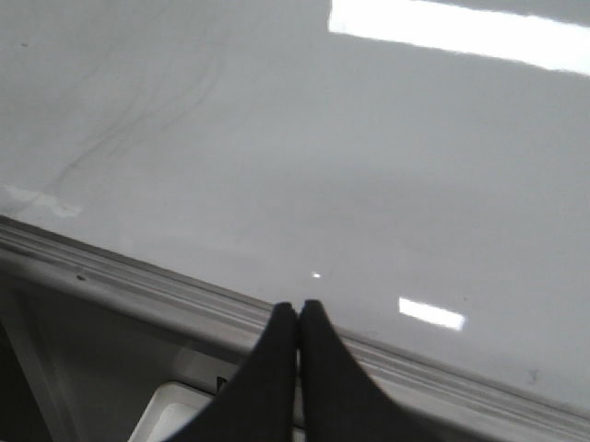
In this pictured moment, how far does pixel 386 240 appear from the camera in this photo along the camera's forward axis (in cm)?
16.6

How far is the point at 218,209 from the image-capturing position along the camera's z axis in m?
0.17

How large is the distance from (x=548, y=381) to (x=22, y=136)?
21.8cm

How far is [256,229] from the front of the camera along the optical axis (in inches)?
6.75

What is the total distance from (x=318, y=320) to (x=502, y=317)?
0.303 feet

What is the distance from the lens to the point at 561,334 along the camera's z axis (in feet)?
0.52

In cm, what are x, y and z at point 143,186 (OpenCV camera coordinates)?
(-6.1, -1.0, 17.7)

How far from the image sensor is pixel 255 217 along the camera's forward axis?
0.564 ft

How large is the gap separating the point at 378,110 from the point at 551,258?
0.266 feet

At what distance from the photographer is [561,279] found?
0.524 ft

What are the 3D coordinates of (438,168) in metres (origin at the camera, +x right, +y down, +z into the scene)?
(0.052, -0.016, 0.167)

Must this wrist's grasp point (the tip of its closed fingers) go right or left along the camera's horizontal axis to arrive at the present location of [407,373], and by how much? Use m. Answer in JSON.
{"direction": "right", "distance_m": 0.037}

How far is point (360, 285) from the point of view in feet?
0.54

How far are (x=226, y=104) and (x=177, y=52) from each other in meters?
0.03

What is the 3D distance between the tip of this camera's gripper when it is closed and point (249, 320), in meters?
0.05

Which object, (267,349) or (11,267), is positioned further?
(11,267)

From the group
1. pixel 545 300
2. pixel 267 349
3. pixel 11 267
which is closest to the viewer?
pixel 267 349

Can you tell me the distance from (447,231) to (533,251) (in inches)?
1.18

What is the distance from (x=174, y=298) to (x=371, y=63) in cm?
11.5

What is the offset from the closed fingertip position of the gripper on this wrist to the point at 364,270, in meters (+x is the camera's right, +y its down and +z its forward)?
(0.024, -0.010, 0.049)

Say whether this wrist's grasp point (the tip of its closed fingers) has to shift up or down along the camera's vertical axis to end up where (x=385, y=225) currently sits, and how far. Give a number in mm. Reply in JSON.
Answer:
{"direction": "up", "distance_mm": 27}

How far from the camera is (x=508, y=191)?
0.16 m

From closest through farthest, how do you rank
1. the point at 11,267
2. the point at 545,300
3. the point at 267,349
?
the point at 267,349 → the point at 545,300 → the point at 11,267

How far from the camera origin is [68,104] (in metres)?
0.18

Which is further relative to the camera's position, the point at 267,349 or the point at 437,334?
the point at 437,334

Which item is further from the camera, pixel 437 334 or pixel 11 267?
pixel 11 267

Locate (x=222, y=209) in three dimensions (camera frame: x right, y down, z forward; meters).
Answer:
(-0.029, -0.001, 0.173)
